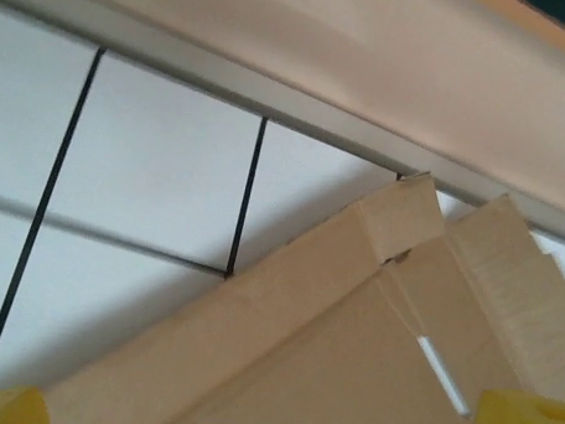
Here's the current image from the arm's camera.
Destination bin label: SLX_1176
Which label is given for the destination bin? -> SLX_1176
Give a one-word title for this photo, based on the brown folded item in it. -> Cardboard
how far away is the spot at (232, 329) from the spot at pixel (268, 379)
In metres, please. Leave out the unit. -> 0.034
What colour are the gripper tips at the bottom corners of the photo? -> Yellow
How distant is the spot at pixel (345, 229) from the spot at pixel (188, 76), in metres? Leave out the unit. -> 0.127
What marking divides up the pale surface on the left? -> Dark straight lines
